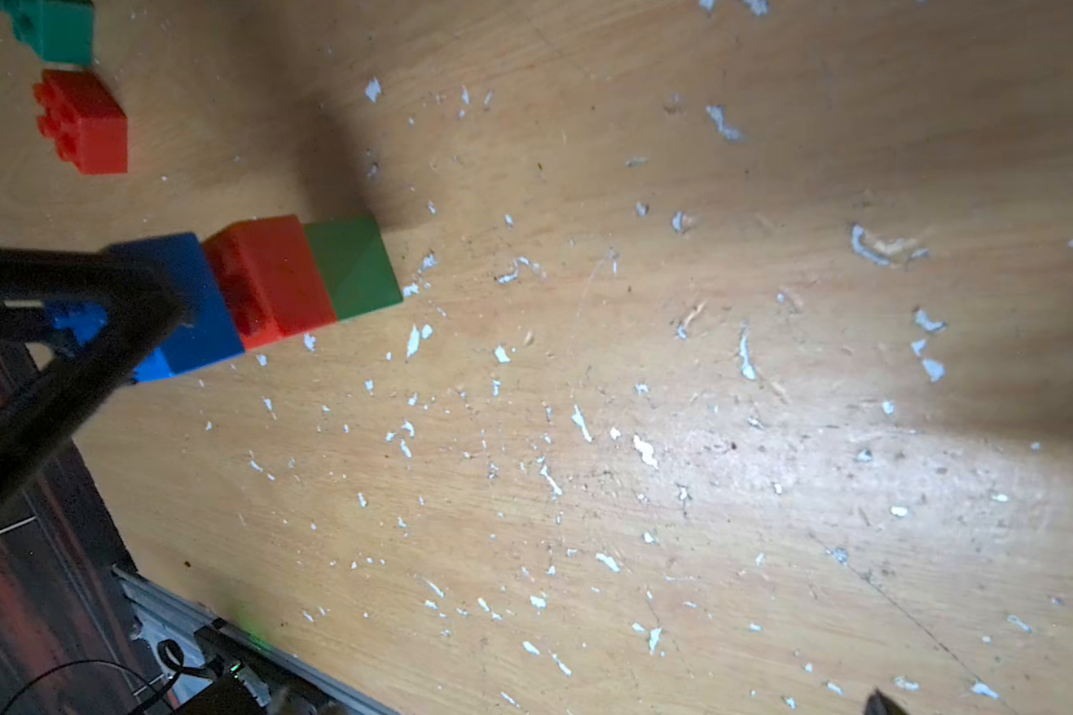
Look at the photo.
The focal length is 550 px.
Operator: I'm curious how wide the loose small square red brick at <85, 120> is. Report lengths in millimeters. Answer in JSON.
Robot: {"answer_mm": 44}
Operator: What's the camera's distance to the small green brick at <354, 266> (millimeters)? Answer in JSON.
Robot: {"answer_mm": 194}
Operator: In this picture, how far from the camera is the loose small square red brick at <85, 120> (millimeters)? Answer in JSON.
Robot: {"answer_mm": 258}
